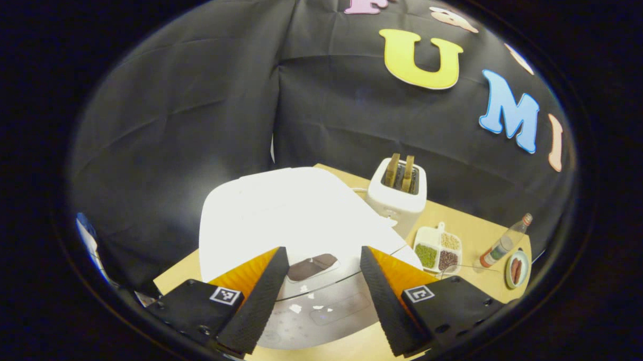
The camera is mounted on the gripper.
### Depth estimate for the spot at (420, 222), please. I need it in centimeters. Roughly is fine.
48 cm

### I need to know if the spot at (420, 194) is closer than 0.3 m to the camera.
no

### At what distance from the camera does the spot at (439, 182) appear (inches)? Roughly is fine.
23 in

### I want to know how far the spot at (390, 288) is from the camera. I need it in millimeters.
77 mm

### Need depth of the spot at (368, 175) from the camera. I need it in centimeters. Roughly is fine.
76 cm

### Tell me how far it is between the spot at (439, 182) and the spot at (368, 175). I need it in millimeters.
330 mm

